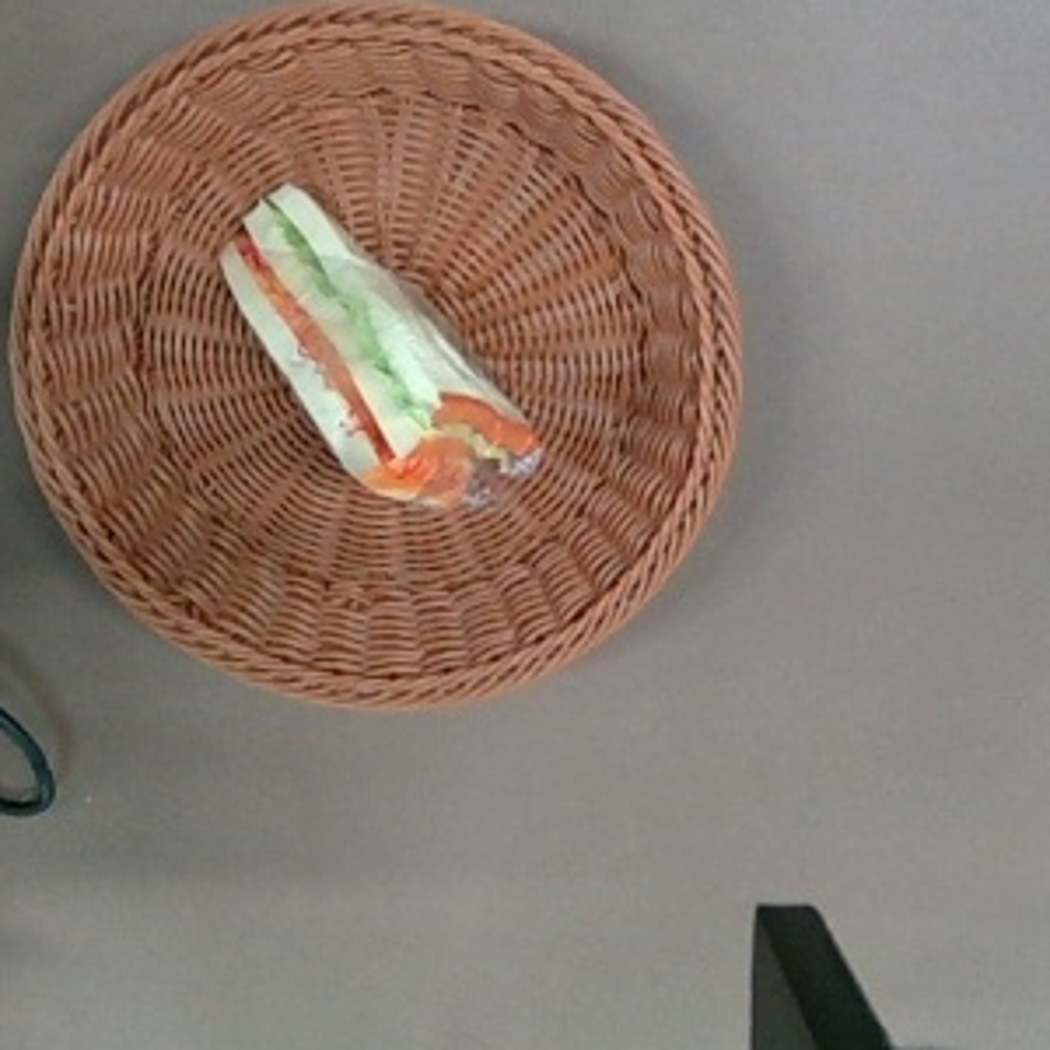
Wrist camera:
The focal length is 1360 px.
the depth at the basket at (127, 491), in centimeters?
58.0cm from the camera.
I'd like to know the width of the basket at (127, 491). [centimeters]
Around 29.8cm, I'd say.
